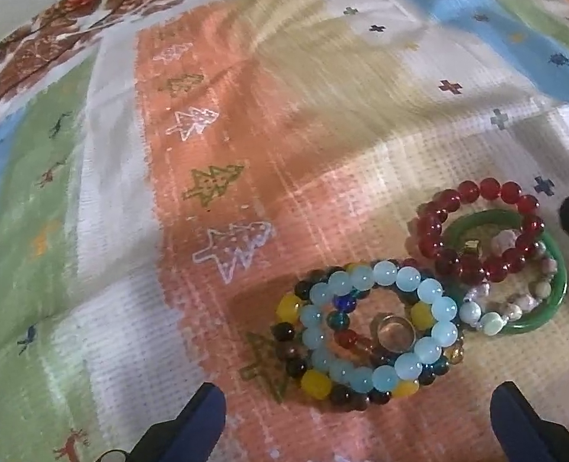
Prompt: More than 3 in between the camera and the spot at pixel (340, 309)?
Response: yes

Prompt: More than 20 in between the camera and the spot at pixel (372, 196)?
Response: no

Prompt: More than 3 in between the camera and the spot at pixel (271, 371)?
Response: yes

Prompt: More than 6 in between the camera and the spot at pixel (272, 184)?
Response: yes

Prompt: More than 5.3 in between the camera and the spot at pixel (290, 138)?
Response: yes

